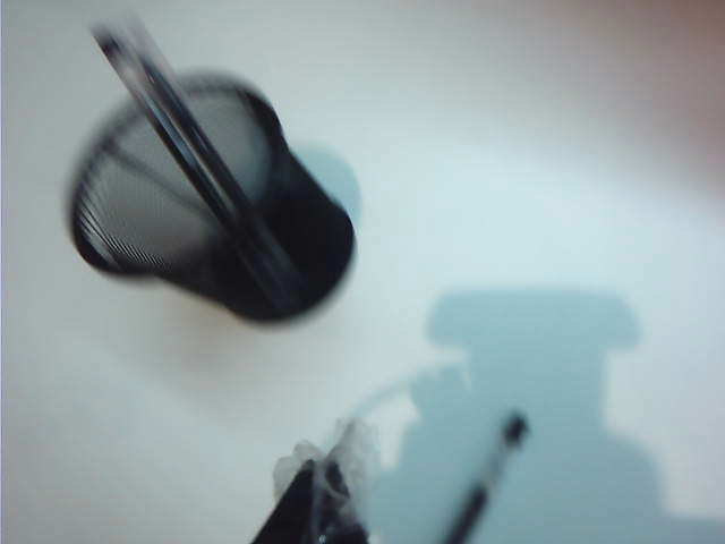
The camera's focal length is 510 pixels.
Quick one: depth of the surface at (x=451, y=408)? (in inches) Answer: 9.1 in.
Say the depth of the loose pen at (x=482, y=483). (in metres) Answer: 0.217 m.
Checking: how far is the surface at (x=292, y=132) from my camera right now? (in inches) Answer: 12.5 in.
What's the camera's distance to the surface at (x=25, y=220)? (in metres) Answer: 0.362 m.
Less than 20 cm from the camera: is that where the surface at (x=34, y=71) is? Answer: No.
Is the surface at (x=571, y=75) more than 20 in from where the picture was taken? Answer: No.
